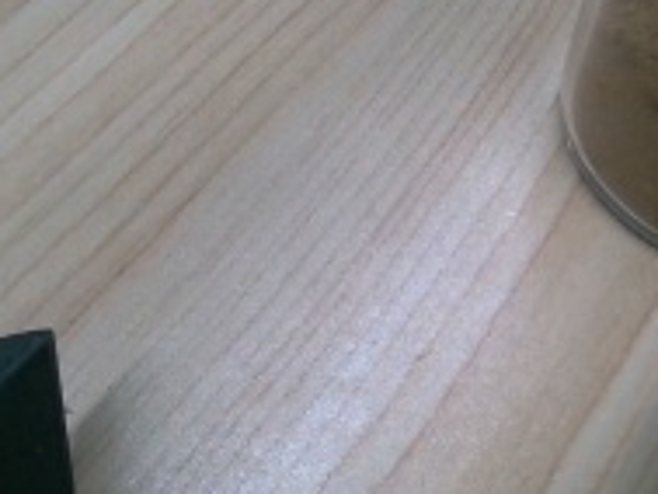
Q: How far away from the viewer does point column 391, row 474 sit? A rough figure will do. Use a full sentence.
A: The camera sees point column 391, row 474 at a depth of 12 cm.
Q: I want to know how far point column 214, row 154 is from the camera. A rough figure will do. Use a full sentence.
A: In camera coordinates, point column 214, row 154 has a depth of 16 cm.
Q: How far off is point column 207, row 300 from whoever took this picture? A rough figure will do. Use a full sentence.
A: From the lens, point column 207, row 300 is about 14 cm away.
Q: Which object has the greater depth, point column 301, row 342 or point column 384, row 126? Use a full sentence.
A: Of point column 301, row 342 and point column 384, row 126, the more distant from the viewpoint is point column 384, row 126.
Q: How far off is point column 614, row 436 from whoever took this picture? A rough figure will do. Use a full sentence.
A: Seen from the camera, point column 614, row 436 lies at a depth of 13 cm.
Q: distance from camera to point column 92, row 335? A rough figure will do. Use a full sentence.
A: Point column 92, row 335 has a depth from the camera of 14 cm.
